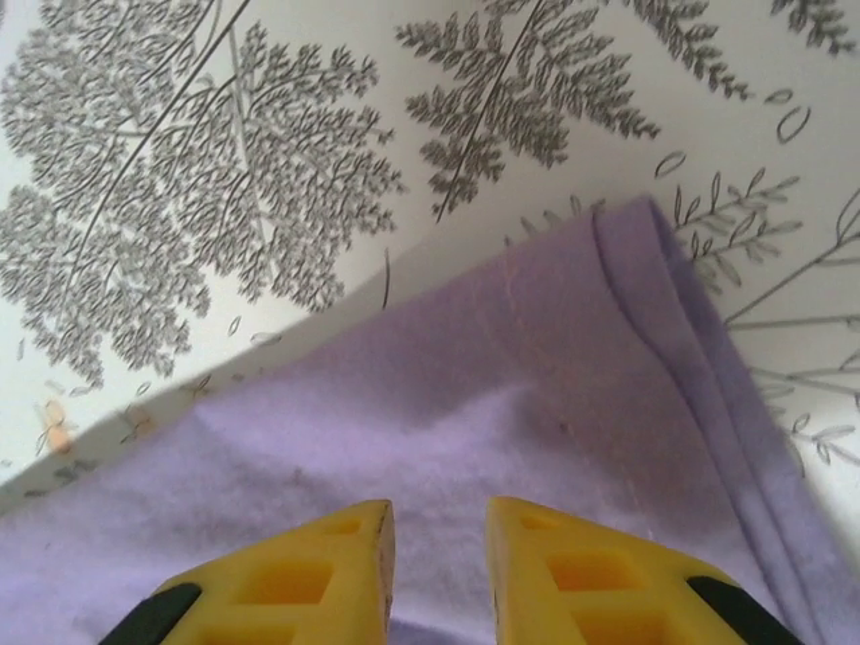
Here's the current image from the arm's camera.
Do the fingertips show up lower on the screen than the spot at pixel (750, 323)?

yes

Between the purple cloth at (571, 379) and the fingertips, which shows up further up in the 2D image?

the purple cloth at (571, 379)

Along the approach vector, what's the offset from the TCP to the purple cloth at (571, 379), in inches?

around 0.6 in

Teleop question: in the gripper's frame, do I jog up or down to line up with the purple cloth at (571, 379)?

up

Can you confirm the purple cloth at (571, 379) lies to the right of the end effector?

yes

